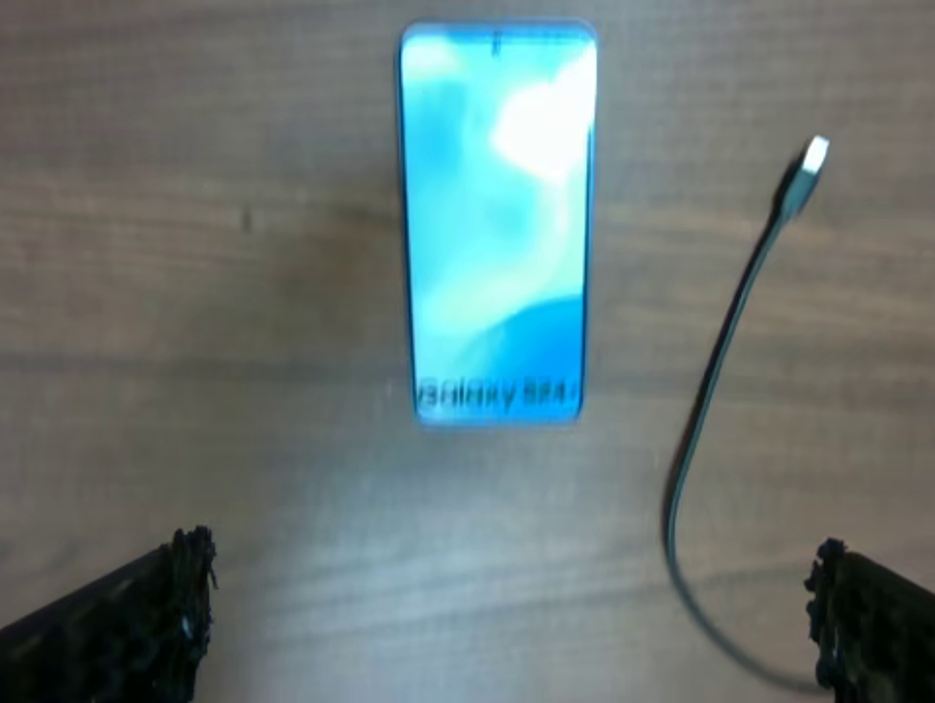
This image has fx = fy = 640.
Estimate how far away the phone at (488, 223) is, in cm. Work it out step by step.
Actual size ≈ 7.4 cm
Endpoints: (405, 223), (589, 223)
Apparent size = 589 − 405 = 184 px
Depth = focal length × actual size / apparent size = 640 × 7.4 / 184 = 25.7 cm
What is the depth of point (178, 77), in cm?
23.8
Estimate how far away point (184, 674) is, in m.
0.091
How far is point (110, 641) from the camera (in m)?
0.075
